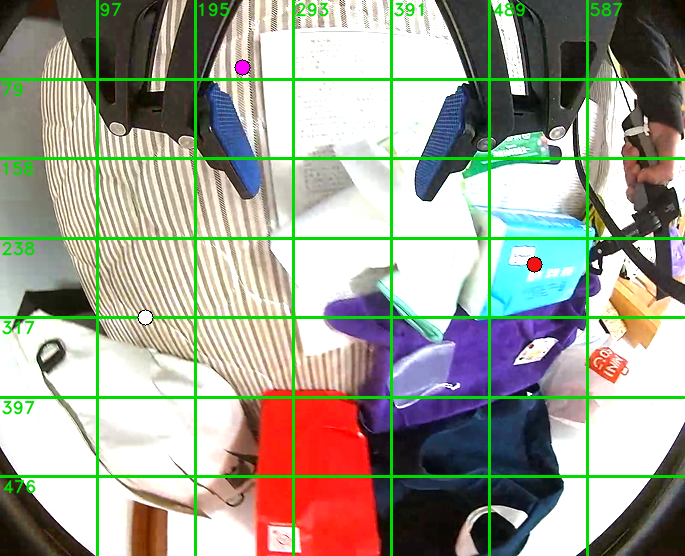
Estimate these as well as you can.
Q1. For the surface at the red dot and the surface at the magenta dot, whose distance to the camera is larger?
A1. surface at the red dot

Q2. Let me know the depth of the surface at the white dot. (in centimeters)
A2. 21.7

